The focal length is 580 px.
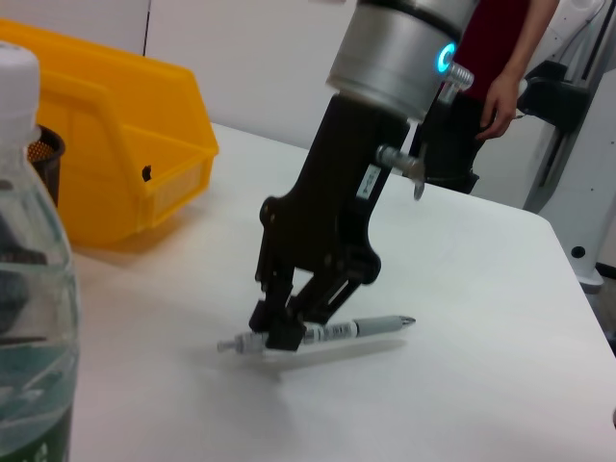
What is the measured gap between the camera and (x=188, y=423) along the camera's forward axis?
0.291 meters

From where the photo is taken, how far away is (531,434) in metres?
0.345

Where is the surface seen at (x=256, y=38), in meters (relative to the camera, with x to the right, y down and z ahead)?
(-0.061, -0.264, 0.799)

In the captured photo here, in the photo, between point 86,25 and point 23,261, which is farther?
point 86,25

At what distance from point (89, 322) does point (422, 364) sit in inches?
8.26

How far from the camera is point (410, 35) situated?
26.1cm

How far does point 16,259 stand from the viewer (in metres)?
0.144

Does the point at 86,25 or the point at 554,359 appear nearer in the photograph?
the point at 554,359

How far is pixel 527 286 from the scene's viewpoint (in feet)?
1.783

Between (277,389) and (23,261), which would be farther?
(277,389)

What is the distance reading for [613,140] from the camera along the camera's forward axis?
1.857m

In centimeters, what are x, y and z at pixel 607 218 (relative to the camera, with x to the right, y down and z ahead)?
(101.0, -4.8, 195.5)

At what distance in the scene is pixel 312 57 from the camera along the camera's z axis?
0.794m

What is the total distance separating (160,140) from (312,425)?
11.55 inches

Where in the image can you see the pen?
(337, 331)

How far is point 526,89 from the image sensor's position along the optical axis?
6.091 ft

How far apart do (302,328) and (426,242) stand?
0.301 metres

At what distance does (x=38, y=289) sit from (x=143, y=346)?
7.76 inches
